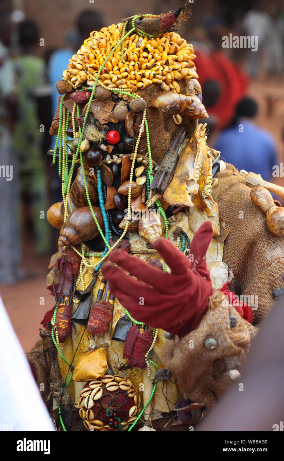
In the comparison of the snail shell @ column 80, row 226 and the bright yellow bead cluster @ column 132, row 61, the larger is the bright yellow bead cluster.
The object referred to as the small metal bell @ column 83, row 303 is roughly 9 centimetres long.
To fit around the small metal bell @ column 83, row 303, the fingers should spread 3 centimetres.
